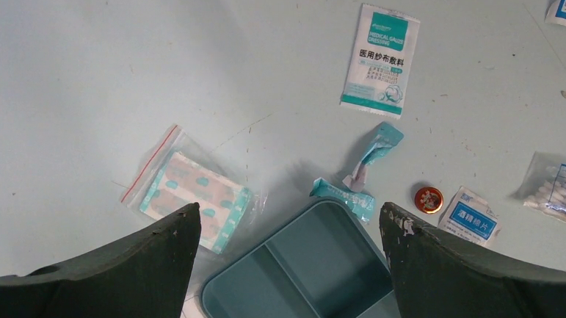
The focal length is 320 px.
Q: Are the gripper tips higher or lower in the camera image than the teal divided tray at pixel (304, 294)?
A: higher
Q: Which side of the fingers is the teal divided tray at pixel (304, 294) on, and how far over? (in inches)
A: right 0.5 in
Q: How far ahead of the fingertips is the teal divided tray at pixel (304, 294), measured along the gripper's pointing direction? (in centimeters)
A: about 2.3 cm
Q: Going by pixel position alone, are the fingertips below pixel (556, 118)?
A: yes
